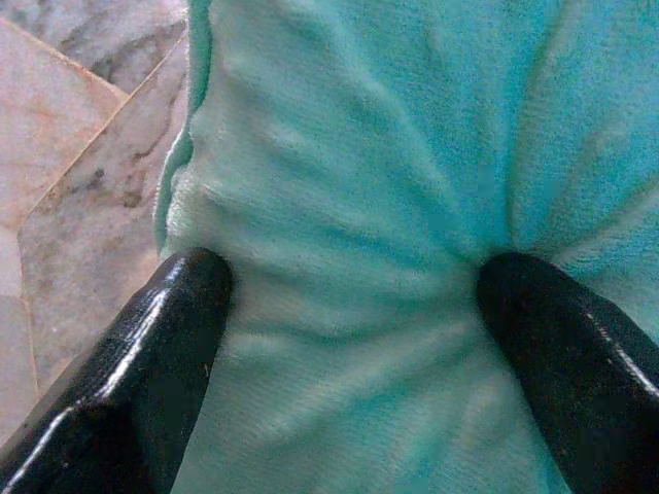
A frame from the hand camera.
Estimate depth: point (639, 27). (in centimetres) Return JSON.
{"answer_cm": 7.9}
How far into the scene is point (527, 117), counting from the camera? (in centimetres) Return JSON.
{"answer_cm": 8.4}
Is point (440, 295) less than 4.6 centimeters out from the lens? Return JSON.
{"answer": false}
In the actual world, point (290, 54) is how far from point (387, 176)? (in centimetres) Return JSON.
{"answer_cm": 3.0}
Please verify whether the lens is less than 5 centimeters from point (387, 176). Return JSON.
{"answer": false}
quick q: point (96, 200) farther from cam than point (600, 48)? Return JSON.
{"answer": true}
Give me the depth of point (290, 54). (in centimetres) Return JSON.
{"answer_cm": 8.1}
